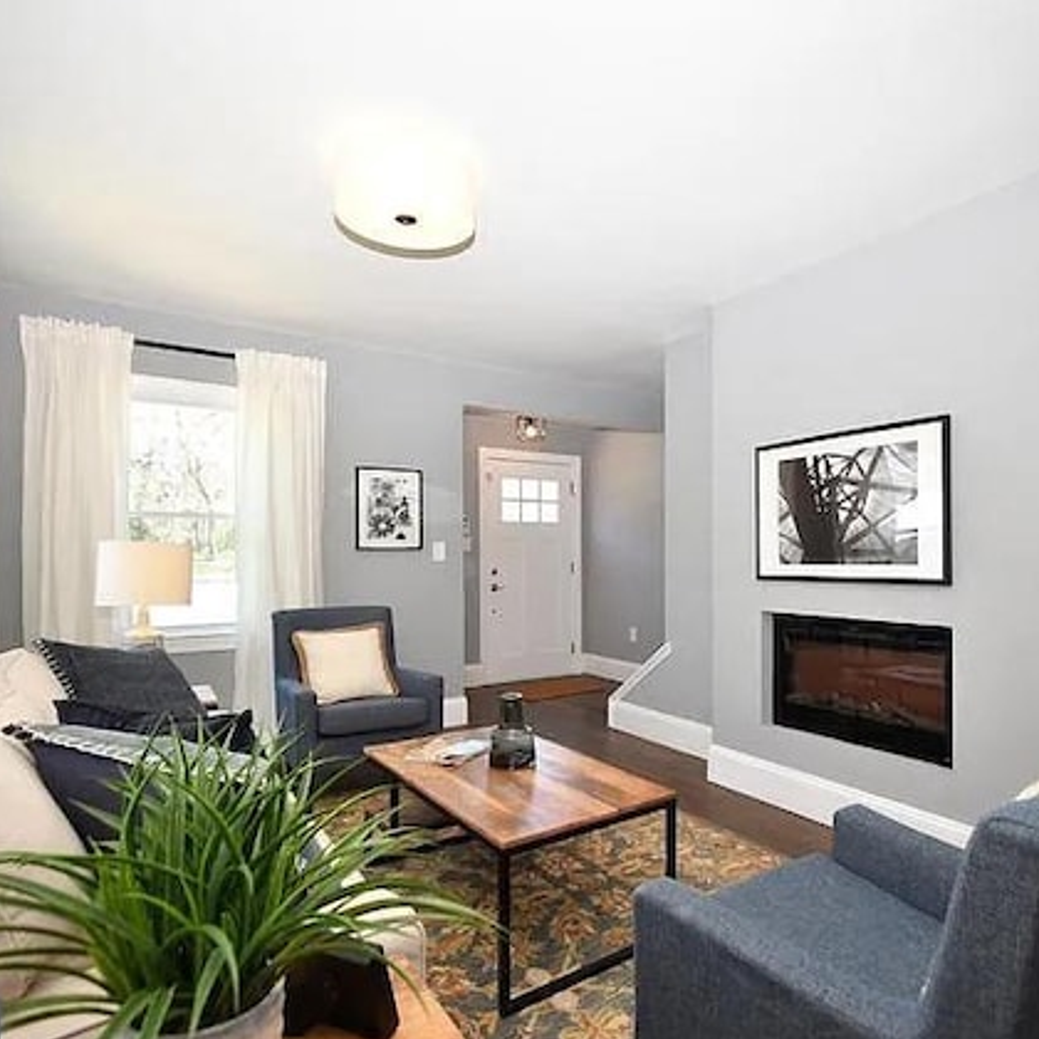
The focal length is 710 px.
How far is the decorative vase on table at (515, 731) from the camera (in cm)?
256.2
